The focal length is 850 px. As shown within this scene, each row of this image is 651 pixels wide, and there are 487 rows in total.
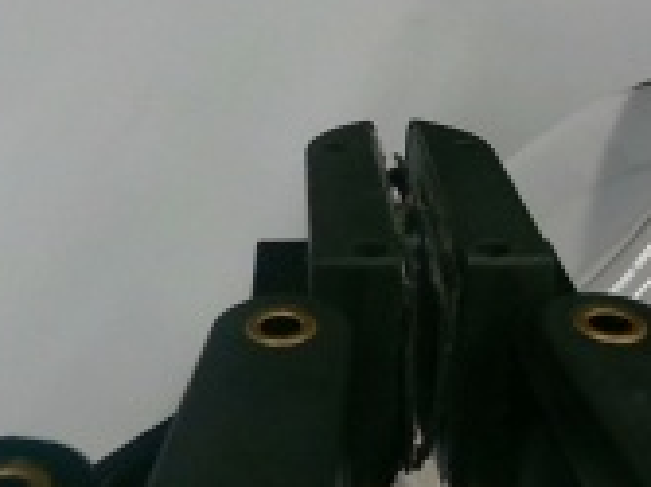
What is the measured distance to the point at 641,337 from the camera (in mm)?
75

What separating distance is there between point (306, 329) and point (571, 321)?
0.079 feet

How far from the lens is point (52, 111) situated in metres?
0.319

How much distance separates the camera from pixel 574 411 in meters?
0.069

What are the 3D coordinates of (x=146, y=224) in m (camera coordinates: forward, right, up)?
(0.296, -0.062, 0.007)

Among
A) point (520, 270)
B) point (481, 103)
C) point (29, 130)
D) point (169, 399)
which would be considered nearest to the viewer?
point (520, 270)

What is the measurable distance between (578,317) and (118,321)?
0.707 feet

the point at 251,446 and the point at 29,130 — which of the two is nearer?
the point at 251,446

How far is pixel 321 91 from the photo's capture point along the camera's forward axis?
0.347m

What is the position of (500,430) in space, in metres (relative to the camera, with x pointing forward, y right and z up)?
(0.087, 0.018, -0.019)

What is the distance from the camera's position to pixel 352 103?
0.347 metres

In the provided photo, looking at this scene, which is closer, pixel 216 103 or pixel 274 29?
pixel 216 103

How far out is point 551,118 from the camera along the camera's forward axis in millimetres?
358

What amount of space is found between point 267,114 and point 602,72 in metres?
0.158

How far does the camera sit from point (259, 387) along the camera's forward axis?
6.9cm

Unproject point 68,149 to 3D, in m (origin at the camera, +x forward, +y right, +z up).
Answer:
(0.309, -0.094, 0.034)

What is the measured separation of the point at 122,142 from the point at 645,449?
0.277 meters

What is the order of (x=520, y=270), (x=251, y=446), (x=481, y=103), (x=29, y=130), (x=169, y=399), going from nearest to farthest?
(x=251, y=446)
(x=520, y=270)
(x=169, y=399)
(x=29, y=130)
(x=481, y=103)

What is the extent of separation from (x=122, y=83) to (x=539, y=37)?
191 millimetres

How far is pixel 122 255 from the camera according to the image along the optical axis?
0.941ft

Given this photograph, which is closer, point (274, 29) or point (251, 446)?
point (251, 446)

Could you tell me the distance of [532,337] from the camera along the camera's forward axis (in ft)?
0.257

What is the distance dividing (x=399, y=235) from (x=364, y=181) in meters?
0.012
